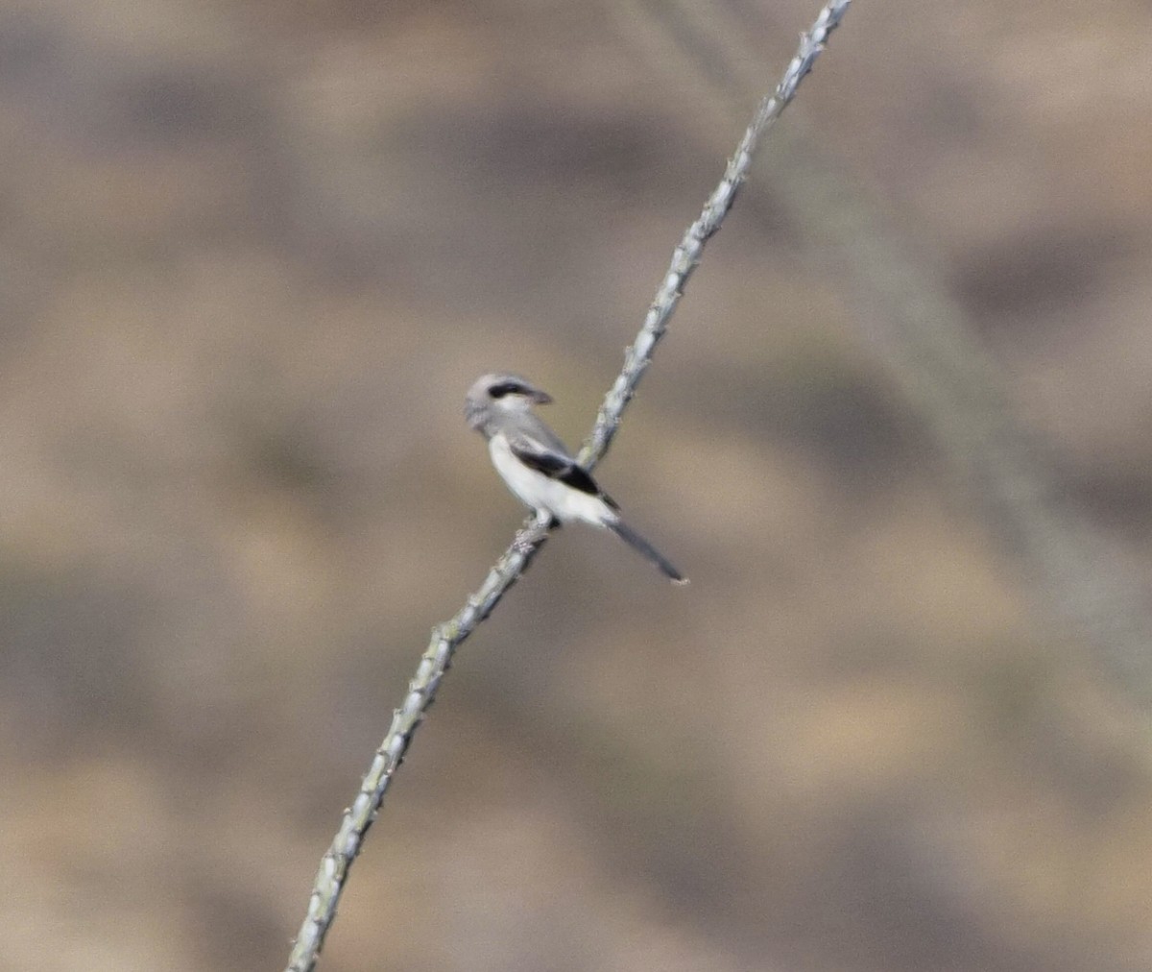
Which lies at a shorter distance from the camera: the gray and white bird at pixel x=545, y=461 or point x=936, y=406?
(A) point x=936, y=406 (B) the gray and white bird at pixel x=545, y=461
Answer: (A) point x=936, y=406
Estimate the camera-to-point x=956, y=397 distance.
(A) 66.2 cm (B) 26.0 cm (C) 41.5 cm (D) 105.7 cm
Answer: (A) 66.2 cm
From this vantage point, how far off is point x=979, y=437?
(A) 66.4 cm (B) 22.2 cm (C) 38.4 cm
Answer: (A) 66.4 cm
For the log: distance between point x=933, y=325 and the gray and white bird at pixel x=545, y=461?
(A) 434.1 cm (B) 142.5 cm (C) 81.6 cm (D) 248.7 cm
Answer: (C) 81.6 cm
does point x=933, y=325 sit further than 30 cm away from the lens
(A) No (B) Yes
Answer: (B) Yes
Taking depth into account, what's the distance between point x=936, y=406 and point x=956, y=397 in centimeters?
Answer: 0.7 cm
